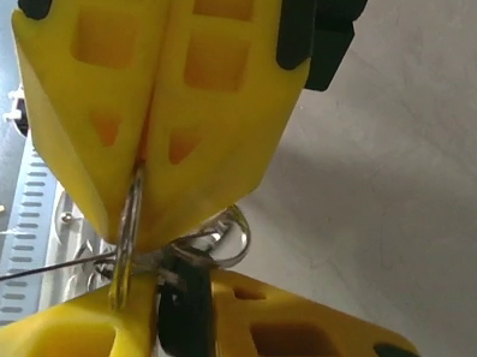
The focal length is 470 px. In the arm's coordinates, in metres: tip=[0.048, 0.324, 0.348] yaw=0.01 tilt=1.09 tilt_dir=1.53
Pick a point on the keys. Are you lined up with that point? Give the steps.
Keys: pixel (180, 328)
Where the gripper would land, going straight down: (182, 298)
Offset right in the picture: about 0.000 m
Offset up in the picture: about -0.007 m
Picture right, in the arm's axes = (cos(yaw), sin(yaw)) = (cos(0.01), sin(0.01)) = (1.000, 0.010)
Picture up, in the arm's axes = (-sin(yaw), cos(yaw)) = (-0.010, 1.000)
Move = offset right * picture right + offset up * picture up = 0.000 * (1.000, 0.010) + (-0.007) * (-0.010, 1.000) = (0.000, -0.007) m
Target = tip + move = (0.048, 0.324) + (0.000, -0.007) = (0.048, 0.317) m
Distance to move = sqrt(0.000^2 + (-0.007)^2) = 0.007 m
Lined up (within 0.02 m)? 0.007 < 0.02, so yes
